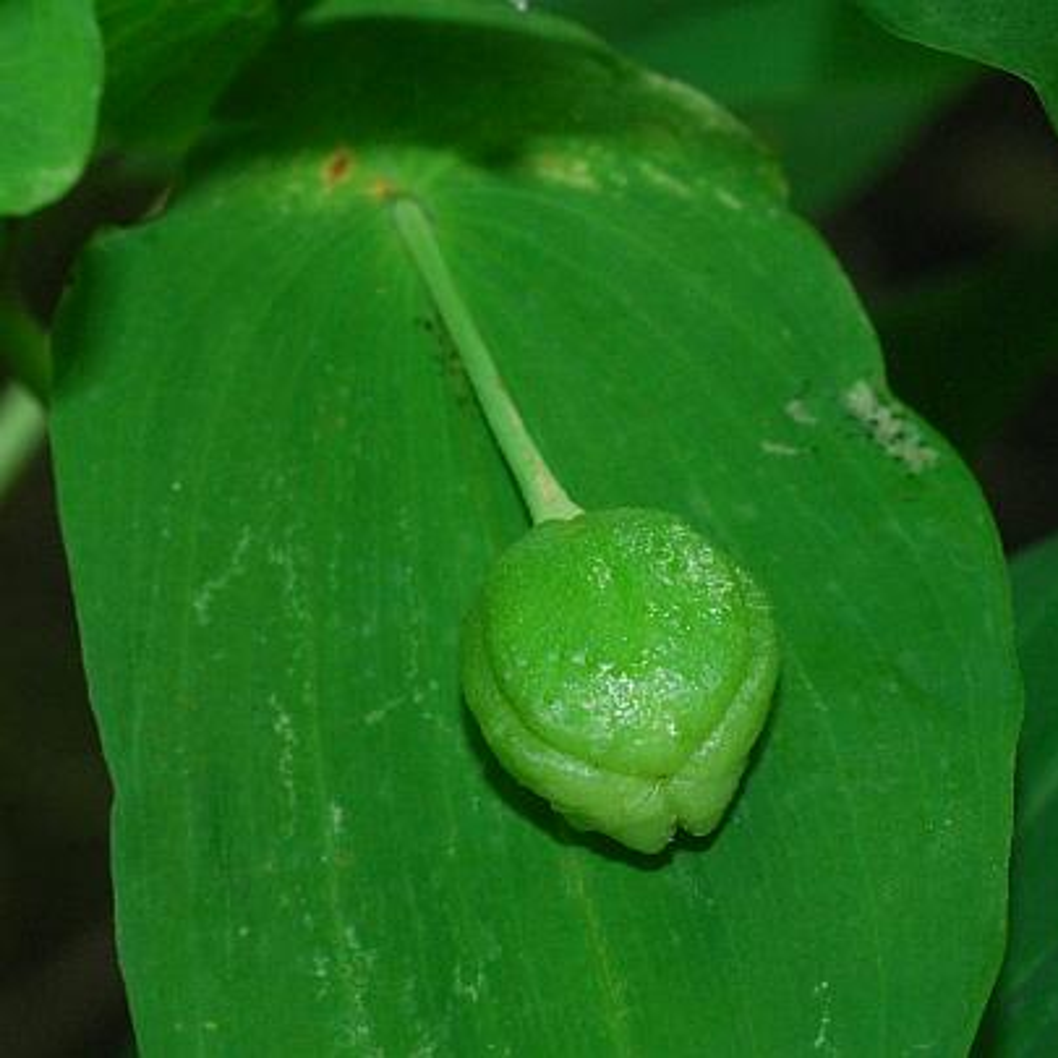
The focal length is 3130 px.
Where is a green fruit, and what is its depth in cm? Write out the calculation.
Pixel: (623, 672)
Endpoints: (560, 521), (690, 832)
Size in the image = sqrt((690 - 560)^2 + (832 - 521)^2) = 337 px
Physical size: about 1.3 cm
Depth = focal length * physical size / size in the image = 3130 * 1.3 / 337 = 12.1 cm
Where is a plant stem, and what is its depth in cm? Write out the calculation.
Pixel: (481, 372)
Endpoints: (398, 199), (555, 518)
Size in the image = sqrt((555 - 398)^2 + (518 - 199)^2) = 356 px
Physical size: about 1.6 cm
Depth = focal length * physical size / size in the image = 3130 * 1.6 / 356 = 14.1 cm
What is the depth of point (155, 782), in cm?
12.9
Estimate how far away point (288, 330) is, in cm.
14.3
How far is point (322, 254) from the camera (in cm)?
14.6
